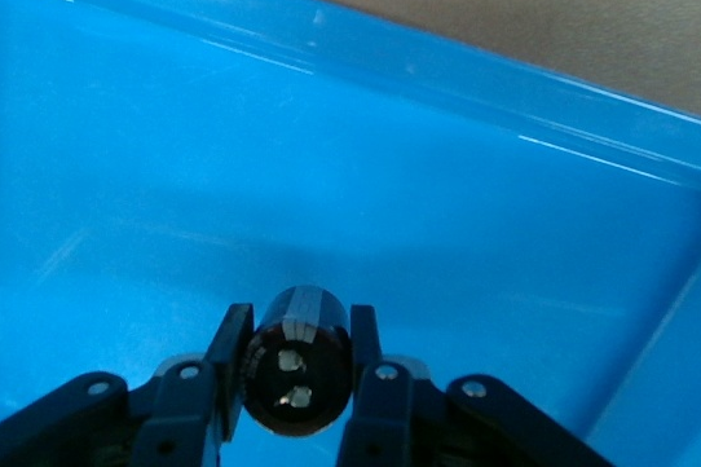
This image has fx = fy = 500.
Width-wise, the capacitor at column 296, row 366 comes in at 0.028 metres.
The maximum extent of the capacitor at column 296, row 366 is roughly 0.046 metres.
